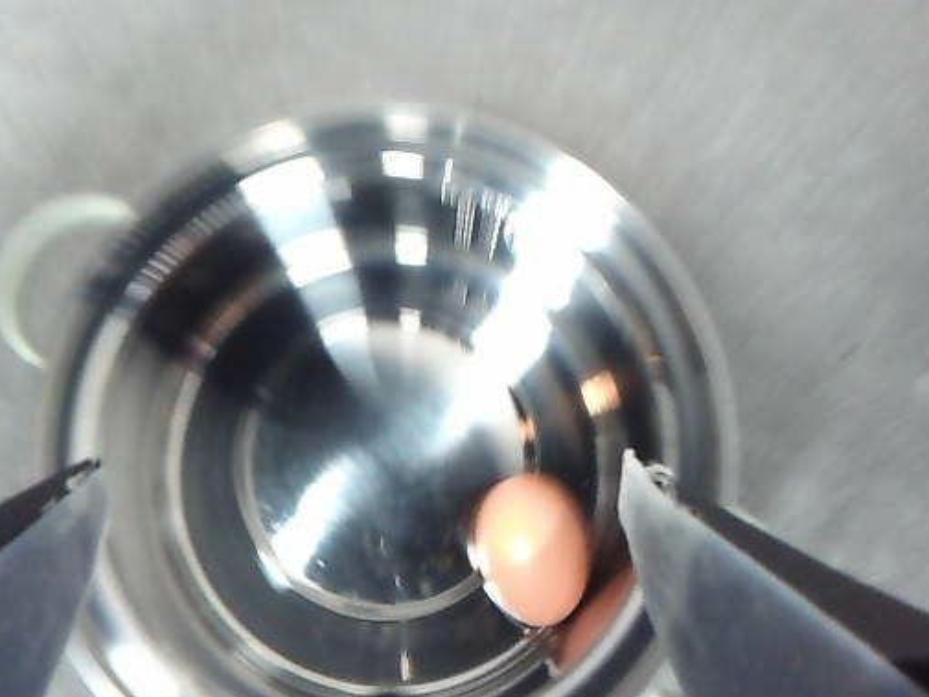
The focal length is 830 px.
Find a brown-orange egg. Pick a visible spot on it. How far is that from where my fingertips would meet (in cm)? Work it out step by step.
Where the fingertips would meet: pixel (380, 481), depth ≈ 13.4 cm
Brown-orange egg: pixel (532, 550), depth ≈ 31.1 cm
Ahead = object depth - fingertip depth = 31.1 - 13.4 = 17.7 cm
Right of the fingertips ≈ 5.7 cm
Down from the fingertips ≈ 6.0 cm
Straight-line distance = sqrt(ahead^2 + right^2 + down^2) = sqrt(17.7^2 + 5.7^2 + 6.0^2) = 19.5 cm
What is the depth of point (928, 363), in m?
0.394
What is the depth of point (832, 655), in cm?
8.5
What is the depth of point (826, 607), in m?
0.089
